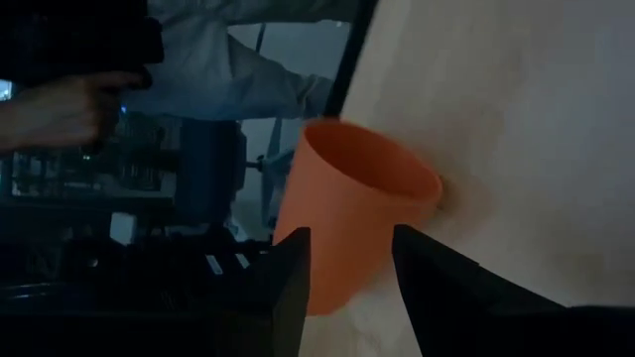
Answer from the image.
Tell the distance of the fingers tips to the small orange cup at (347, 209). I need it in m. Number only.
=> 0.059
